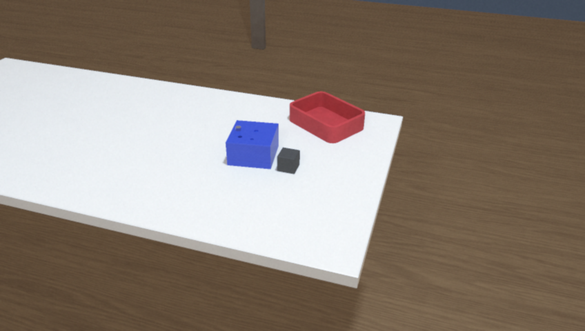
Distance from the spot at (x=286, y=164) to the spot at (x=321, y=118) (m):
0.26 meters
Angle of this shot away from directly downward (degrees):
56°
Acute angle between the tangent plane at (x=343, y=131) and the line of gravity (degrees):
0°
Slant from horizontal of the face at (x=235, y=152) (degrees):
90°
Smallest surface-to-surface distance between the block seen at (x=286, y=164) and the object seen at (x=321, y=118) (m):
0.12 meters
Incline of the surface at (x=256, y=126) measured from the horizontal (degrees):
0°
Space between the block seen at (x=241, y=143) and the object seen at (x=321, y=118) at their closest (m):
0.10 meters
